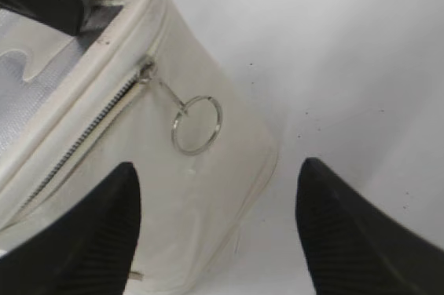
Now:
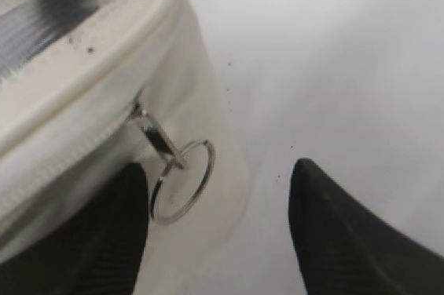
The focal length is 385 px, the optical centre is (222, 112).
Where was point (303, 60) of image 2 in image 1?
[307, 44]
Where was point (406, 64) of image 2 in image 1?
[393, 26]
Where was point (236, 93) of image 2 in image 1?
[255, 82]
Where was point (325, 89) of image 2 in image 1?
[327, 62]
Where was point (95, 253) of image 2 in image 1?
on the gripper
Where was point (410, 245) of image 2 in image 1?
on the gripper
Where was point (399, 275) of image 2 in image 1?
on the gripper
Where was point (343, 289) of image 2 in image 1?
on the gripper
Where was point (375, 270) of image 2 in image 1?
on the gripper
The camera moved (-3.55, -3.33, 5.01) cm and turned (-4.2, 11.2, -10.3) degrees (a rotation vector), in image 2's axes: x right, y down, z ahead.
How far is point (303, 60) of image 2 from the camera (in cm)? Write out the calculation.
Same point in image 1: (307, 44)
Lens distortion: small
With the camera's turn undone = (307, 44) rotated by (4.2, -11.2, 10.3) degrees = (245, 26)
Disparity in x = 245 − 303 = -58 px
Pixels from centre = 245 − 222 = 23 px
Depth = (focal length × move right − pixels from centre × move ahead) ÷ disparity = (385 × (-3.55) − 23 × 5.01) ÷ (-58) = (-1366.75 − 115.23) ÷ (-58) = -1481.98 ÷ (-58) = 25.6 cm
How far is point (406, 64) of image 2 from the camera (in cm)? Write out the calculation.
Same point in image 1: (393, 26)
Lens distortion: small
With the camera's turn undone = (393, 26) rotated by (4.2, -11.2, 10.3) degrees = (325, 27)
Disparity in x = 325 − 406 = -81 px
Pixels from centre = 325 − 222 = 103 px
Depth = (focal length × move right − pixels from centre × move ahead) ÷ disparity = (385 × (-3.55) − 103 × 5.01) ÷ (-81) = (-1366.75 − 516.03) ÷ (-81) = -1882.78 ÷ (-81) = 23.2 cm
